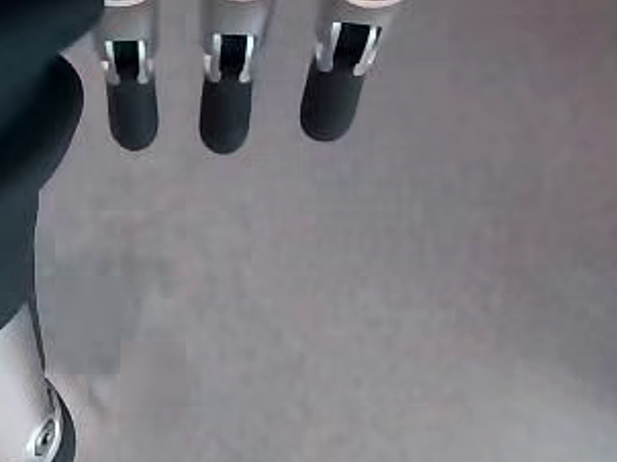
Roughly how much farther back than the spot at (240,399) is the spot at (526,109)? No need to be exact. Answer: approximately 17 centimeters
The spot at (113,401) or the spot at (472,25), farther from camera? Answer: the spot at (472,25)
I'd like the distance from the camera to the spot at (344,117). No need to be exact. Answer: approximately 19 centimeters
